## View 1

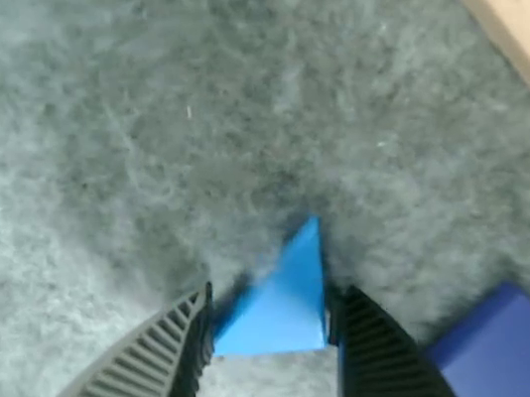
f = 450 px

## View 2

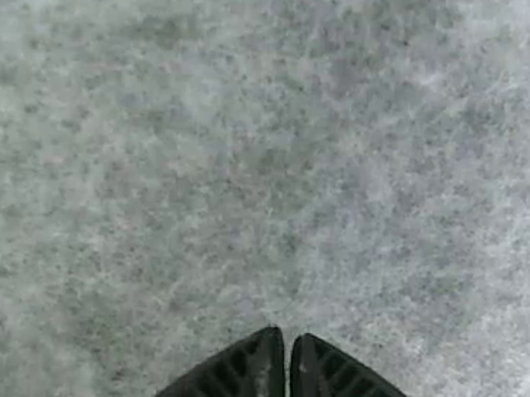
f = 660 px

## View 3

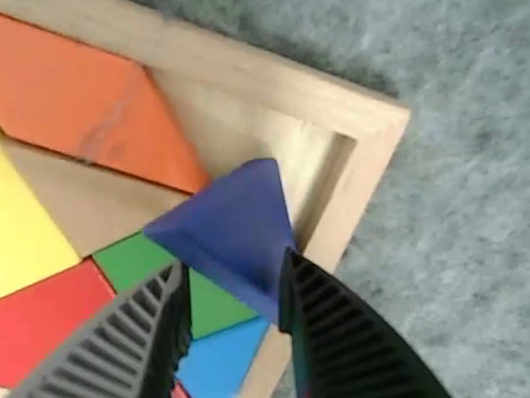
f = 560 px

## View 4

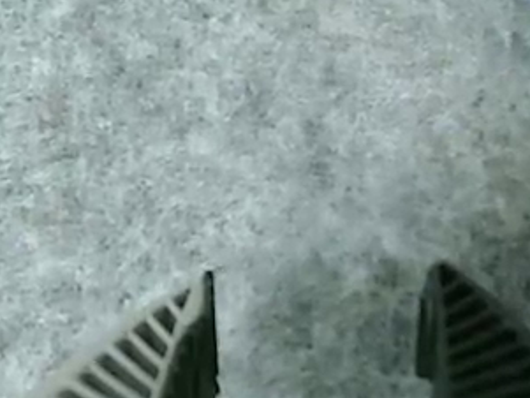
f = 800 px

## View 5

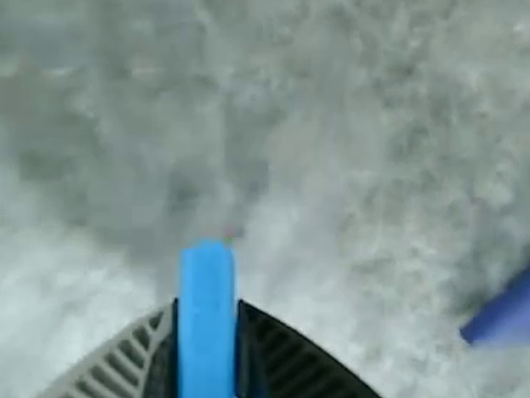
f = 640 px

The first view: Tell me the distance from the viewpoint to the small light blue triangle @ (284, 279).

Looking through the camera, the small light blue triangle @ (284, 279) is about 11.6 centimetres away.

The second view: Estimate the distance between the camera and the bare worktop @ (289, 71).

From where the picture was taken, the bare worktop @ (289, 71) is about 12.8 centimetres away.

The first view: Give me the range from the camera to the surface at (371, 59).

The depth at the surface at (371, 59) is 9.9 centimetres.

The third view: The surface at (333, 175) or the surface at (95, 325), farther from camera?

Between the surface at (333, 175) and the surface at (95, 325), the object deeper in the scene is the surface at (333, 175).

